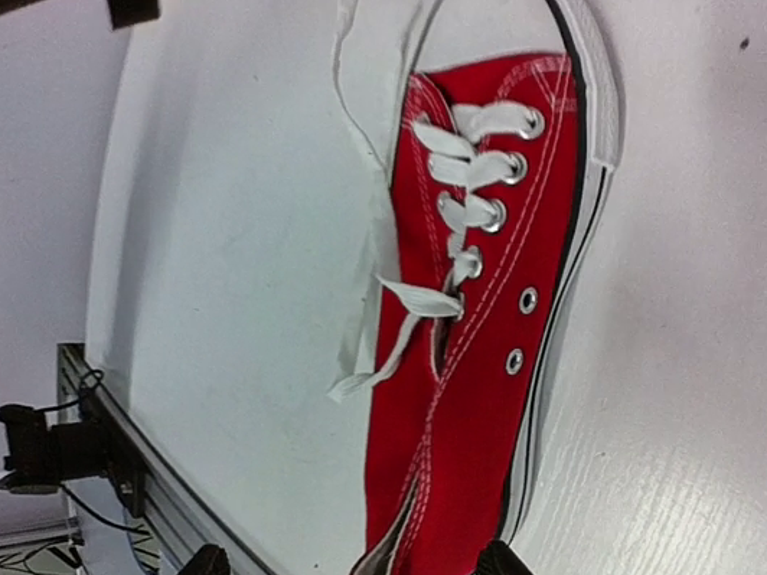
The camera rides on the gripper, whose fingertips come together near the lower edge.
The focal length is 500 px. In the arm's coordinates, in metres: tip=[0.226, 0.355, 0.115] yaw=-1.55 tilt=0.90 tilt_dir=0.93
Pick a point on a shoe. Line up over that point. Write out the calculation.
Shoe: pixel (506, 154)
Spot straight below the gripper: (568, 455)
Gap right in the image ≈ 0.003 m
Gap up in the image ≈ 0.101 m
Image right, in the arm's axes = (cos(yaw), sin(yaw)) = (cos(-1.55), sin(-1.55)) = (0.021, -1.000)
Image up, in the arm's axes = (-sin(yaw), cos(yaw)) = (1.000, 0.021)
Move = gap right × image right + gap up × image up = 0.003 × (0.021, -1.000) + 0.101 × (1.000, 0.021) = (0.101, -0.001) m
Goal = tip + move = (0.226, 0.355) + (0.101, -0.001) = (0.327, 0.354) m
Distance to move = √(0.101² + (-0.001)²) = 0.101 m
Lined up to begin with (within 0.02 m)? 0.101 ≥ 0.02, so no
